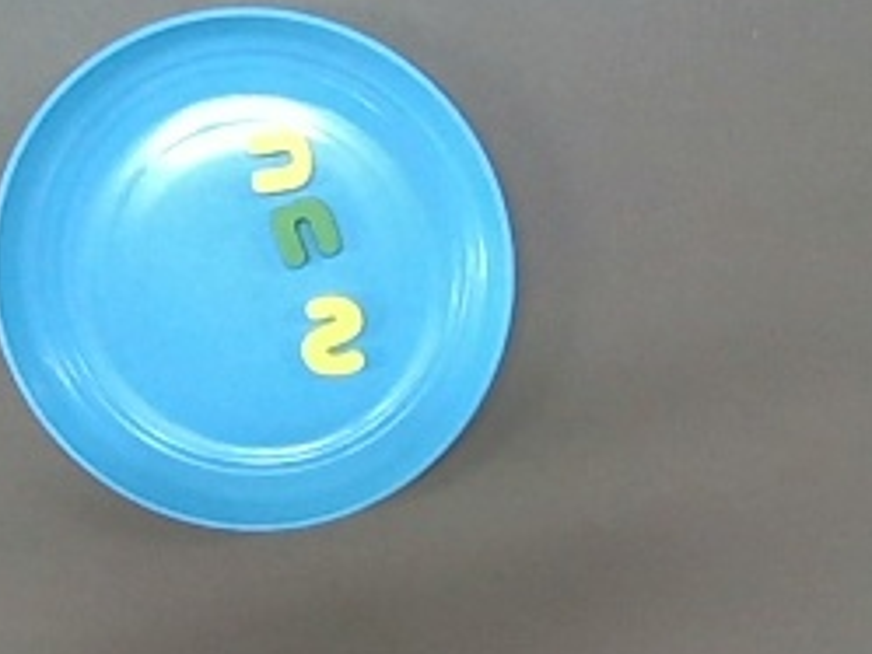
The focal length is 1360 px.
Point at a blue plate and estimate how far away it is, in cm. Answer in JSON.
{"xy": [246, 236], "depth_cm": 52.6}
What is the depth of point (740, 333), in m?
0.551
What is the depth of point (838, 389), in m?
0.558
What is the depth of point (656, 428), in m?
0.558
